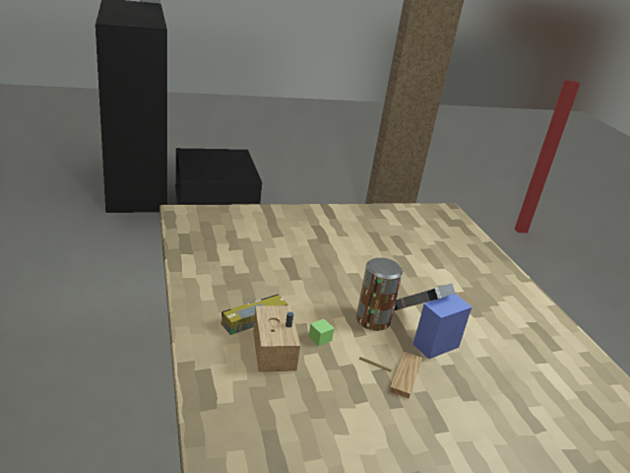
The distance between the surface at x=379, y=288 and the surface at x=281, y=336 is 19.8 centimetres.
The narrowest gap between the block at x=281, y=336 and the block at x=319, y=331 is 3.3 centimetres.
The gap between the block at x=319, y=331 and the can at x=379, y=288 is 7.2 centimetres.
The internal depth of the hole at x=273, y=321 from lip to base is 0.4 centimetres.
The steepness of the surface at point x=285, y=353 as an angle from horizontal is 90 degrees.
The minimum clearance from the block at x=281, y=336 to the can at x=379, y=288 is 13.2 centimetres.
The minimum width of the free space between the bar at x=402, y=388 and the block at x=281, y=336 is 15.2 centimetres.
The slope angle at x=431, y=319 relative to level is 90 degrees.
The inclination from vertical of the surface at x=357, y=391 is 90 degrees.
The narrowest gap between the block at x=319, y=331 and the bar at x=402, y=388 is 12.3 centimetres.
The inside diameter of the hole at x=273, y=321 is 2.1 centimetres.
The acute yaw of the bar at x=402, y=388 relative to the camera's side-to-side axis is 69 degrees.
